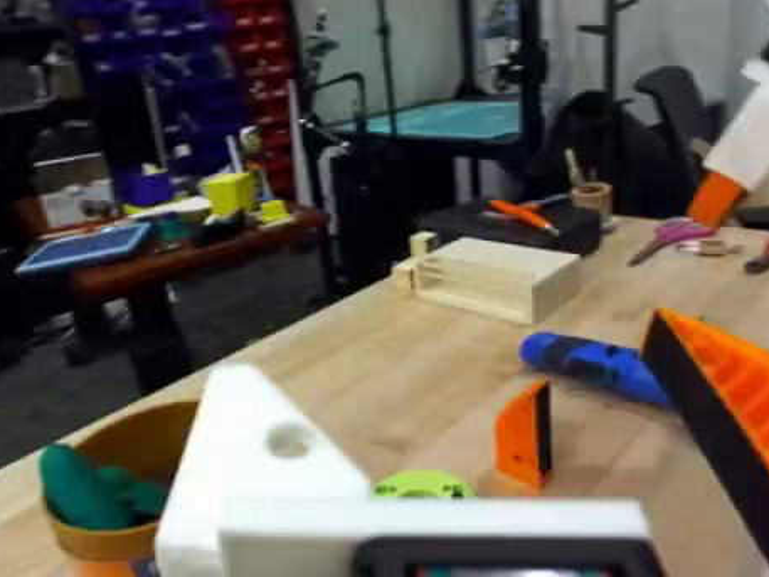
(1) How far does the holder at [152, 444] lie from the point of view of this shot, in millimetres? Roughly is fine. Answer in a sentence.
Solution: Measured from the camera, the holder at [152, 444] is 466 mm away.
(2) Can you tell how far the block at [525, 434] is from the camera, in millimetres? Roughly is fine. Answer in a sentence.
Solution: In camera coordinates, the block at [525, 434] has a depth of 458 mm.
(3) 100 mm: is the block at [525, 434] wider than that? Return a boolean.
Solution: false
